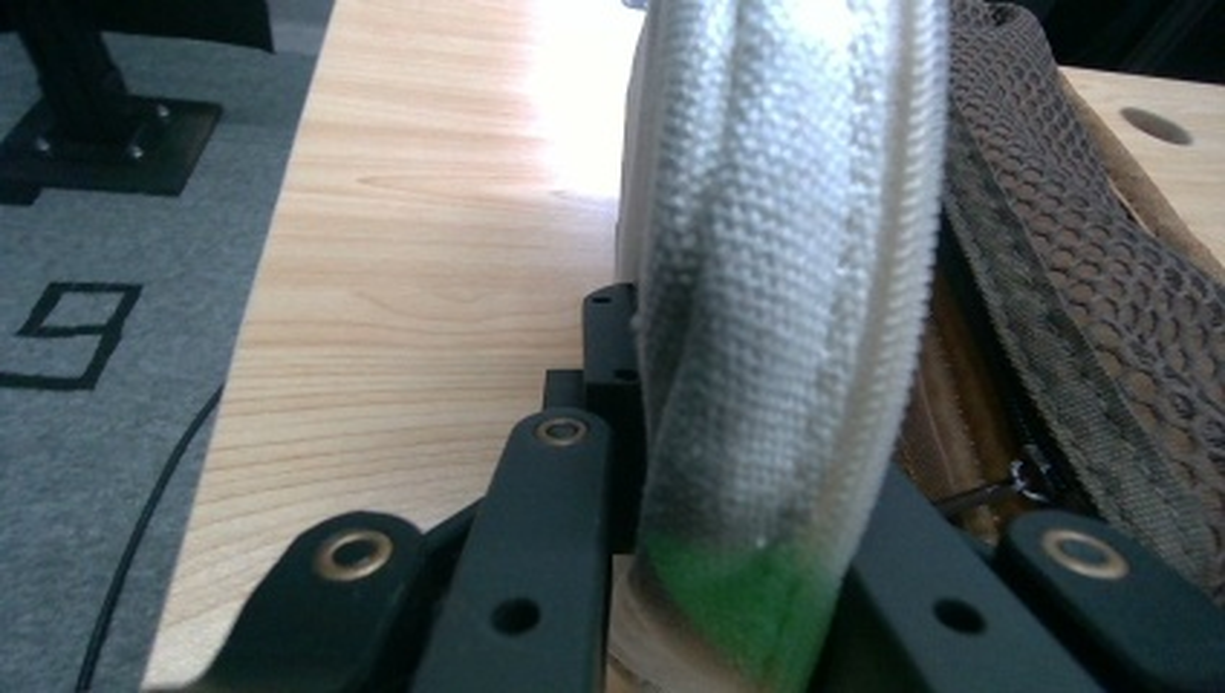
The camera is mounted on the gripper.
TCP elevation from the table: 7.5 cm.
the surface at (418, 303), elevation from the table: 0.0 cm.
